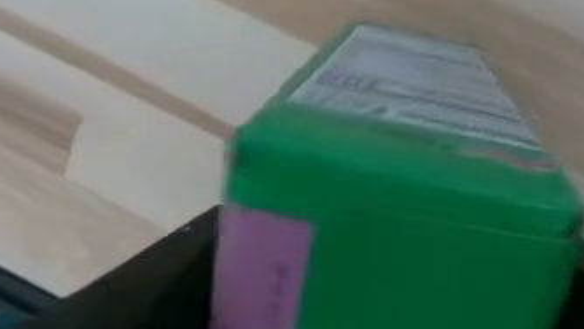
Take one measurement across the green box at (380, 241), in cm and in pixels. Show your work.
Real span ≈ 4.0 cm
Edge pixels: (221, 229), (577, 257)
Span in pixels = √((577 − 221)² + (257 − 229)²) = 357 px
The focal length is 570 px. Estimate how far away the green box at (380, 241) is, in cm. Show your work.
Depth = focal length × real span / span in pixels = 570 × 4.0 / 357 = 6.4 cm
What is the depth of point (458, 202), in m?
0.062
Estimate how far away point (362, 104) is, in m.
0.085
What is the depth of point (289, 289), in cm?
6.7
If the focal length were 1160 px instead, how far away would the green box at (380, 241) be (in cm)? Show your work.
Depth = focal length × real span / span in pixels = 1160 × 4.0 / 357 = 13.0 cm
